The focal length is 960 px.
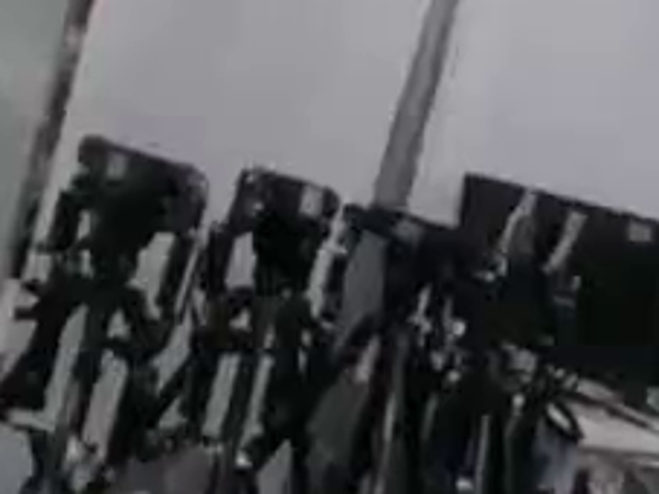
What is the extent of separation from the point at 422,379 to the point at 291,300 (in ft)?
0.937

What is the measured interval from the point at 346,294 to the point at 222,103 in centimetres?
43.3

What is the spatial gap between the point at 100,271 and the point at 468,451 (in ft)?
2.243

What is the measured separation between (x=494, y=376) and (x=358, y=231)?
0.344 metres

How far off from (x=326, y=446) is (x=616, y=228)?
71.5 centimetres

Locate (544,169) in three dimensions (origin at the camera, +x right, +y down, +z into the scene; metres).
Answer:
(0.538, -0.193, 2.393)

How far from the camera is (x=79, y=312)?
1239 millimetres

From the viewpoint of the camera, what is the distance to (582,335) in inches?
75.31

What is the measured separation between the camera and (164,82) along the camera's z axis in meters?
1.695

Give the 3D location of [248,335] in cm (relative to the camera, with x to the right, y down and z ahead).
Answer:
(-11.6, 12.6, 137.1)

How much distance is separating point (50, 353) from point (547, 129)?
1.501 meters

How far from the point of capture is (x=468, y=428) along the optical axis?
1557 millimetres

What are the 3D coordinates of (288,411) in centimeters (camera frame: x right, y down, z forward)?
(-6.5, 26.3, 154.7)

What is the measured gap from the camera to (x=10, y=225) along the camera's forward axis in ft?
3.005

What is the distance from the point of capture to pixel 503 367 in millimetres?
1596

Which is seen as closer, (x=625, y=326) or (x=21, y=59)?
(x=21, y=59)

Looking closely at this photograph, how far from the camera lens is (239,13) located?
5.820 ft

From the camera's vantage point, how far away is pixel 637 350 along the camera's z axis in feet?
6.158

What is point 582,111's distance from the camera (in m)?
2.423
